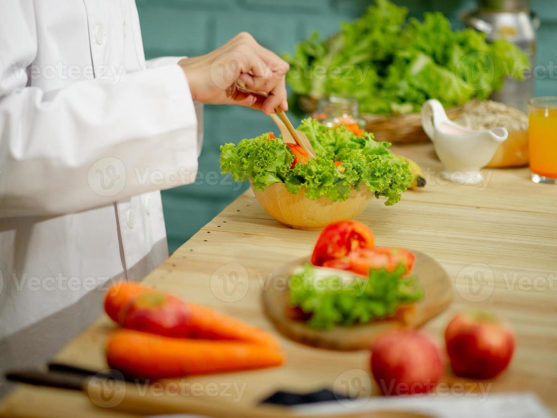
How far off is the white gravy boat from whoever took this picture? Use meters. Round it. Just the number.
=> 1.4
In this photo, does the metal milk can lie less than 1 metre from the point the shot was taken from?
=> no
From where this photo was taken, how far away is the wicker basket? Use meters. Round it. Just the number.
=> 1.6
How much distance separates the camera from the wooden bowl at (310, 208)? Use meters. Round it. Just the number.
=> 1.2
I want to know how far the carrot at (182, 355) is from the camera. Use meters. Round it. Just the number.
=> 1.0
Which has the larger depth value, the spot at (171, 30) or the spot at (470, 62)?
=> spot at (171, 30)
Check whether the distance from the camera to the spot at (342, 298) exceeds 2 metres.
=> no
Let me know the depth of the spot at (312, 66). Use meters. Round it. Just the number.
=> 1.8
